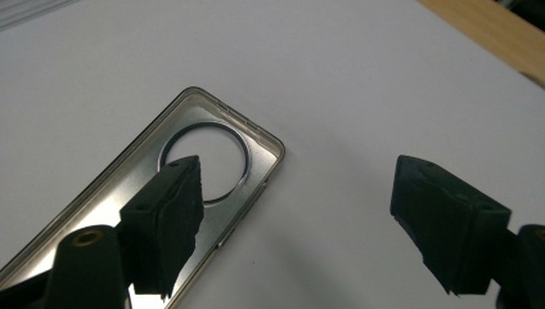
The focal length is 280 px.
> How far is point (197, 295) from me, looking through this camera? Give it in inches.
5.8 in
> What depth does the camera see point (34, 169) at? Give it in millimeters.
168 mm
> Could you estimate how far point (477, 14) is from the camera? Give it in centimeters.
29.0 cm
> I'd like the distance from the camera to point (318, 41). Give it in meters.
0.229 m
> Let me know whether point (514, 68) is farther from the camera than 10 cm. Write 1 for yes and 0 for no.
1
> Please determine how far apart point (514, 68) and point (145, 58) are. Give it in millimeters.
327 mm
